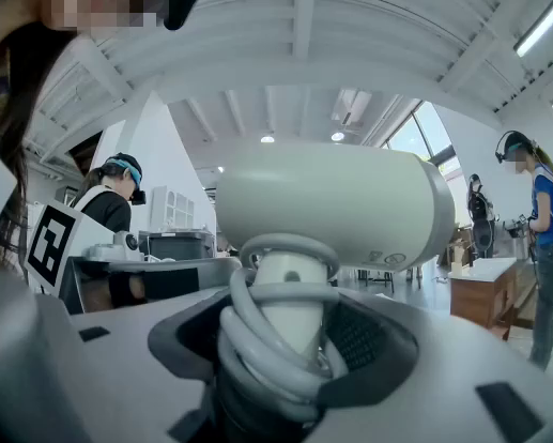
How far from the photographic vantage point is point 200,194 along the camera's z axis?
3813 millimetres

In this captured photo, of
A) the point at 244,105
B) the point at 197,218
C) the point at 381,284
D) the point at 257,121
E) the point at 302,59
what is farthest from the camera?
the point at 257,121

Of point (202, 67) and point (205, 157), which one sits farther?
point (205, 157)

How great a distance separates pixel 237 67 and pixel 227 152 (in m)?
6.25

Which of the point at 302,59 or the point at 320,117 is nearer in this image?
the point at 302,59

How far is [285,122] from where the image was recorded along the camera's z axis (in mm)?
5926

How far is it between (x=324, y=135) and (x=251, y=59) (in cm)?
638.8

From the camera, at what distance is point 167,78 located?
3.388 ft

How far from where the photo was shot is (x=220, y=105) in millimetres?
5042

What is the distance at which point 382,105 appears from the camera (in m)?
3.71

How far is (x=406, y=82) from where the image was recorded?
1062 millimetres

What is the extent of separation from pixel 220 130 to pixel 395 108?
21.921ft

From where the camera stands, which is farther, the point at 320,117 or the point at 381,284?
the point at 320,117

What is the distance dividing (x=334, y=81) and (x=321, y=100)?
4627 millimetres

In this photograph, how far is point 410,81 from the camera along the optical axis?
104.7 centimetres

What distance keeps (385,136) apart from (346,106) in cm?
196.6

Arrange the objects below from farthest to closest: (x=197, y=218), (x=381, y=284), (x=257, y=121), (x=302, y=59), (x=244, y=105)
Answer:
(x=257, y=121) > (x=244, y=105) > (x=197, y=218) > (x=381, y=284) > (x=302, y=59)

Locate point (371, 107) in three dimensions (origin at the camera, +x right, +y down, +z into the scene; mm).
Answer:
(3254, -3868, 4228)

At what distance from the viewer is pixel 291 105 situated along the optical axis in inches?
198.24

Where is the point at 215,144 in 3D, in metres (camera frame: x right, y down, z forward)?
(-2.814, -3.445, 6.653)

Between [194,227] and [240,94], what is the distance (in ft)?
15.83

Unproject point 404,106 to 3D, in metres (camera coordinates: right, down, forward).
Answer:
(3.700, -3.265, 3.189)

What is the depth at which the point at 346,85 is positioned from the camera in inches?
46.02
